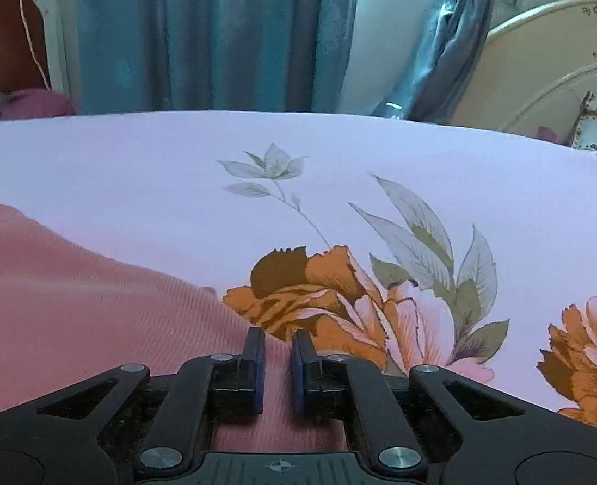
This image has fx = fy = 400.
greater camera distance (the spot at [233, 167], the spot at [517, 116]) = the spot at [517, 116]
depth of the spot at [487, 479] = 4.9 cm
more distant of the spot at [407, 49] / the spot at [1, 376] = the spot at [407, 49]
the spot at [193, 93] distance to camera = 110.9 cm
dist the spot at [233, 167] to the spot at [193, 93] = 96.9 cm
